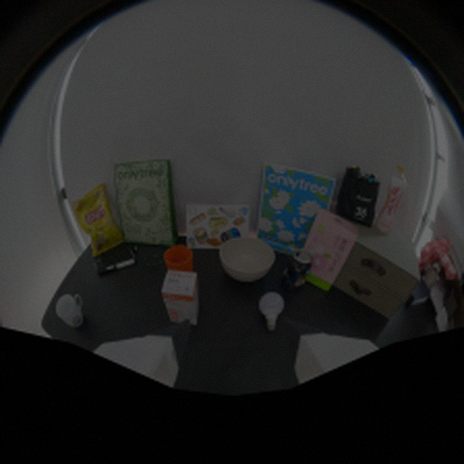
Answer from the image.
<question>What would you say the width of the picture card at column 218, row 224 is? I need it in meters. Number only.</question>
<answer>0.140</answer>
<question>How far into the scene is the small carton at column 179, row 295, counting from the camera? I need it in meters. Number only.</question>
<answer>0.307</answer>
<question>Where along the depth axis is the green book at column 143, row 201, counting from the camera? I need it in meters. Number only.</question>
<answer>0.532</answer>
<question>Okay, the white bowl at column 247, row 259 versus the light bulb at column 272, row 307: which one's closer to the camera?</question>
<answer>light bulb</answer>
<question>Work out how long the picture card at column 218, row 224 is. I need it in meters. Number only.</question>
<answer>0.201</answer>
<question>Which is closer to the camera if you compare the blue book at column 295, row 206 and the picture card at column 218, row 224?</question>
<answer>blue book</answer>
